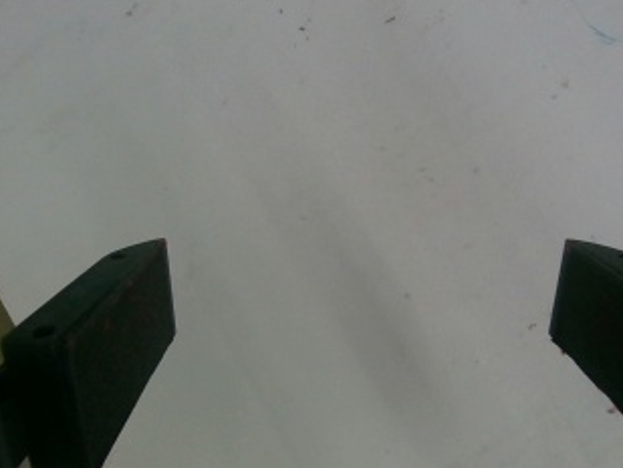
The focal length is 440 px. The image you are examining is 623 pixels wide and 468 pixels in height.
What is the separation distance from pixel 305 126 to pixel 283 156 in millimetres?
17

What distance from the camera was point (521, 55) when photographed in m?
0.20

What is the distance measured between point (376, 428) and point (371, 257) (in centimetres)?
7.6

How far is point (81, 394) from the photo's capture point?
0.06m

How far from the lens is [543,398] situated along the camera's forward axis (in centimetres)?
19.0

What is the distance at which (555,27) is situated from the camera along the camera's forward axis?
0.20 m

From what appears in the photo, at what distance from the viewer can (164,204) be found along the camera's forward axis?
20.5 cm

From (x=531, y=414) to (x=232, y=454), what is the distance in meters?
0.13

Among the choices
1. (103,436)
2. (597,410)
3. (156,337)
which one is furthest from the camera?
(597,410)

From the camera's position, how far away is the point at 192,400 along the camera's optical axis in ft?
0.66

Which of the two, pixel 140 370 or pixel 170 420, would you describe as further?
pixel 170 420

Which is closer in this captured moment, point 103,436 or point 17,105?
point 103,436

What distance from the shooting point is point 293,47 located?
204mm

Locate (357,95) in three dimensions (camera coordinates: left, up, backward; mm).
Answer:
(-21, 64, -201)

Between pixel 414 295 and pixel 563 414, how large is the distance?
8.3 centimetres

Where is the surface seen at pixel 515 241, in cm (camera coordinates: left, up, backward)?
(-9.1, -0.3, -19.4)

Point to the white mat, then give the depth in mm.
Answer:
(347, 144), 201 mm

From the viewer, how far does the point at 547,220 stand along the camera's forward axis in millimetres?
194
